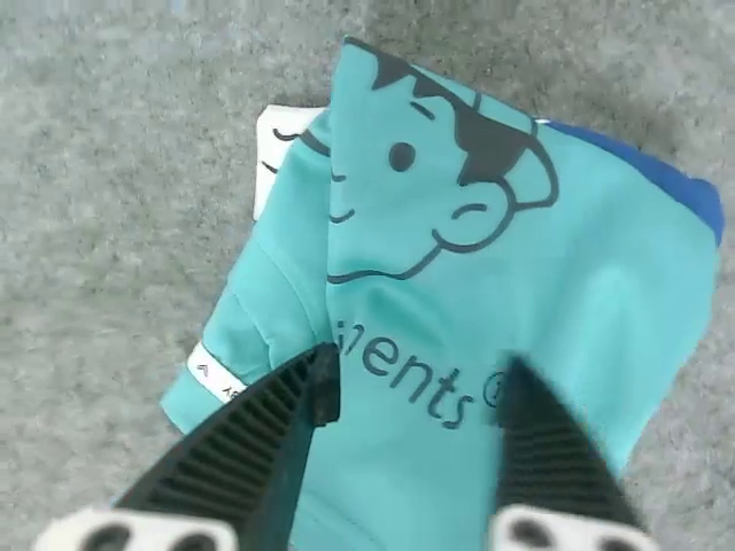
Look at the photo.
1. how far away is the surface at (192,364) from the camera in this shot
~20.0 cm
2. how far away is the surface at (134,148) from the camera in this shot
~22.5 cm
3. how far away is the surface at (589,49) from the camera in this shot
~22.4 cm
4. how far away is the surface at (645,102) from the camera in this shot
~22.7 cm
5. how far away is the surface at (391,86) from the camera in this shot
~17.7 cm
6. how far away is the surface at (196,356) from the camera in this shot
~20.1 cm
